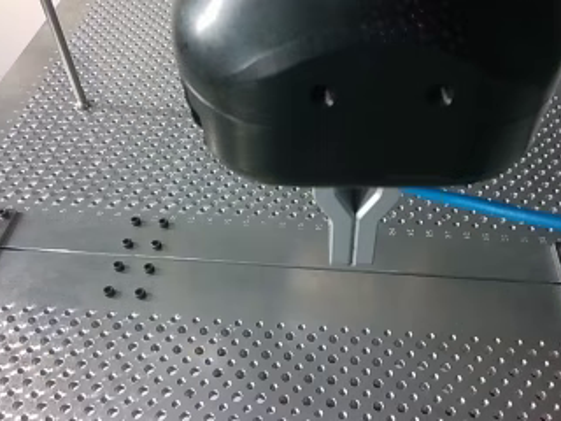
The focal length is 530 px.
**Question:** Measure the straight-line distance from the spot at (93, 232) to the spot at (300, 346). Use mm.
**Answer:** roughly 257 mm

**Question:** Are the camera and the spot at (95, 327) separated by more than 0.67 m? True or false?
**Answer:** false

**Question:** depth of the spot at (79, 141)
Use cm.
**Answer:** roughly 67.8 cm

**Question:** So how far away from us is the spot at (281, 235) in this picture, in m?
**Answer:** roughly 0.569 m

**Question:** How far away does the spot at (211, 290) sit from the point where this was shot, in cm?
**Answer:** roughly 52.6 cm

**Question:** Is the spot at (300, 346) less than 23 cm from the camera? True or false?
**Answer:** false

